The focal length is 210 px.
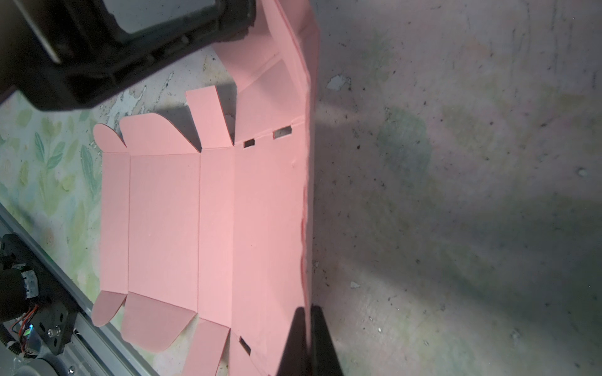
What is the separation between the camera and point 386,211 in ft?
0.475

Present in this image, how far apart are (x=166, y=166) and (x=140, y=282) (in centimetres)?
11.8

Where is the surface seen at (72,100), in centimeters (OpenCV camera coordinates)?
(-8.6, -3.3, 7.8)

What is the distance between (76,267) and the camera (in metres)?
0.276

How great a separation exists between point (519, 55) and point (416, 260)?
12.6 cm

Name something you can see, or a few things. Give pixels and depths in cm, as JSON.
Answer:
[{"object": "paper box", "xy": [215, 211], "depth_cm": 18.3}]

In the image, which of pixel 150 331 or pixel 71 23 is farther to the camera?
pixel 150 331

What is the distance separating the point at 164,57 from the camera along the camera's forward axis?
3.41 inches

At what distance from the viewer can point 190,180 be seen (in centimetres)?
19.5

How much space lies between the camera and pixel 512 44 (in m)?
0.122

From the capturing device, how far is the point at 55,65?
0.070 meters

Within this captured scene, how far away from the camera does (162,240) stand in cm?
21.0

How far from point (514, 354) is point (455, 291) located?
0.136ft

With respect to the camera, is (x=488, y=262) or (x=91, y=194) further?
(x=91, y=194)

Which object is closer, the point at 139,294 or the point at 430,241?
the point at 430,241

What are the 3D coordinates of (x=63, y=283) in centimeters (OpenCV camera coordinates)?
(-32.8, 10.8, 28.6)

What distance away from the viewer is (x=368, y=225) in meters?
0.149

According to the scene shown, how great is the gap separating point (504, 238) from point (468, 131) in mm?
62
